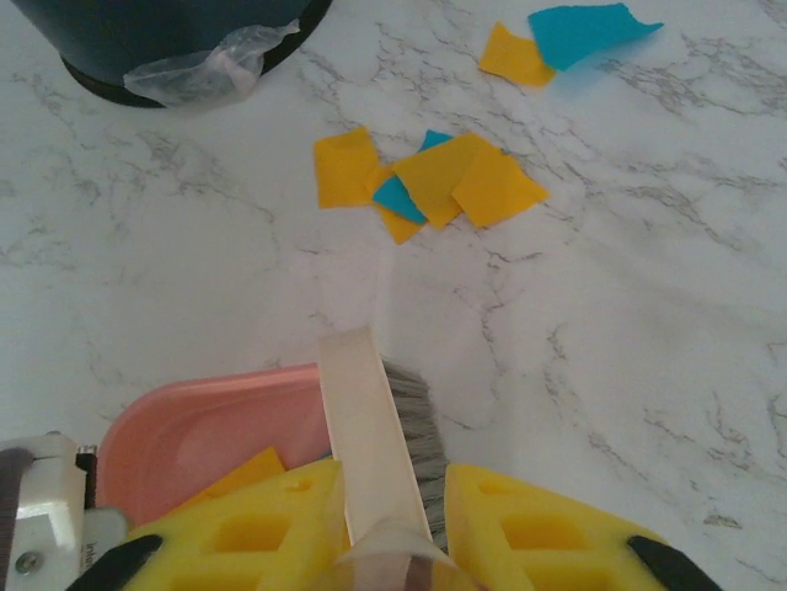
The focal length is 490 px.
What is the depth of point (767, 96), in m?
0.278
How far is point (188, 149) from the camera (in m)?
0.326
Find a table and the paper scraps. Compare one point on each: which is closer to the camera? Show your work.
Table: pixel (640, 369), depth ≈ 23.6 cm
Paper scraps: pixel (474, 185), depth ≈ 28.2 cm
Comparison: 23.6 < 28.2
Closer: table
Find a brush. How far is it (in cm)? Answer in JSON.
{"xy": [363, 419], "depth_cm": 16.7}
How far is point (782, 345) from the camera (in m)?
0.230
